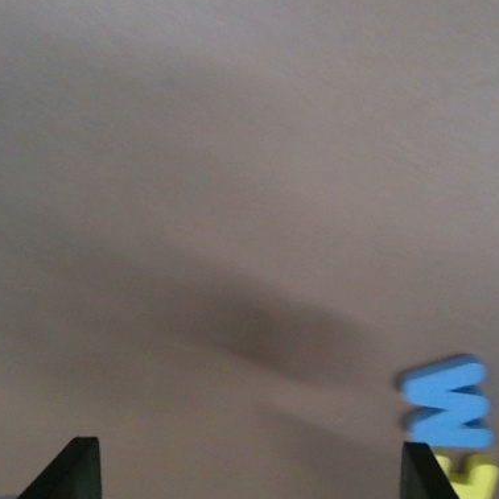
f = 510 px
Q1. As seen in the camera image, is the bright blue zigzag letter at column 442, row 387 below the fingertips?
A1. No.

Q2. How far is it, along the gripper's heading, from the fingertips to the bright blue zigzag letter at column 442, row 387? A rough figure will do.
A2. 4 cm.

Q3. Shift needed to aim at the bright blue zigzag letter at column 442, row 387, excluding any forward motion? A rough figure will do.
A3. 7 cm right and 1 cm up.

